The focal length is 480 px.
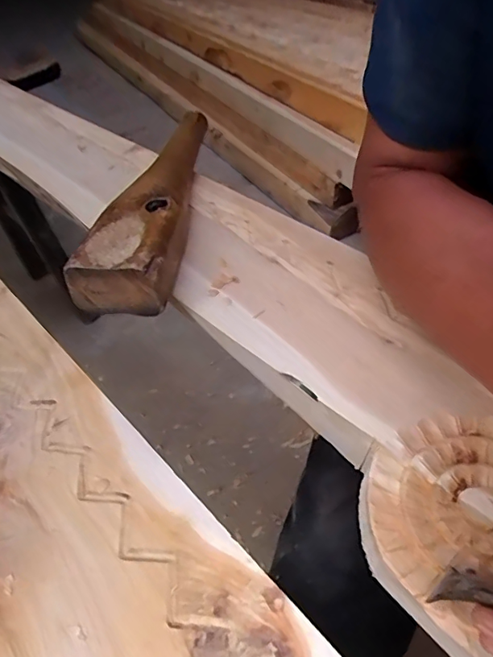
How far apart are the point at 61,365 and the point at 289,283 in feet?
0.57

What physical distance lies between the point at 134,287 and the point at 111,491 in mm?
134

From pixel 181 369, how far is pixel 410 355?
2.691 ft

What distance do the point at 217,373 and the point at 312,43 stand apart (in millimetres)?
1130

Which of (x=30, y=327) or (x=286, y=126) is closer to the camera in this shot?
(x=30, y=327)

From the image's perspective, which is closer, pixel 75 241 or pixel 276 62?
pixel 75 241

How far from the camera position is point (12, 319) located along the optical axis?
36.6cm

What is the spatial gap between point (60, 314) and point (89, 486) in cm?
96.0

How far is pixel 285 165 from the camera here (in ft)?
4.40

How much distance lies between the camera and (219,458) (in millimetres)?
927

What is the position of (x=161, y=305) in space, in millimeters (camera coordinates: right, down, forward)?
(-60, -16, 340)

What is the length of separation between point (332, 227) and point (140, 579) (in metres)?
1.18

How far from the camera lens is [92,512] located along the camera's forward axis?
10.30 inches

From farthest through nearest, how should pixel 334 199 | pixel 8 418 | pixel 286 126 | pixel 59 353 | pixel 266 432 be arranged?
pixel 286 126 > pixel 334 199 > pixel 266 432 > pixel 59 353 > pixel 8 418

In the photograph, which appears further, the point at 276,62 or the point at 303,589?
the point at 276,62

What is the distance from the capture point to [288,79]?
1402mm

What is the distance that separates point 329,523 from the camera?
0.41 meters

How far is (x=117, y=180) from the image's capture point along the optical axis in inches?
19.83

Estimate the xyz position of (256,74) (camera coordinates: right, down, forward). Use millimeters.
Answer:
(32, -812, 1543)

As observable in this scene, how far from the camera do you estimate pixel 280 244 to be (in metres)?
0.40

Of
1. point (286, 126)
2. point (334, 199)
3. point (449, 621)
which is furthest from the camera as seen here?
point (286, 126)

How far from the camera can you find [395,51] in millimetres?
259

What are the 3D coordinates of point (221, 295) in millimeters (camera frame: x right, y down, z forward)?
(-19, -24, 362)
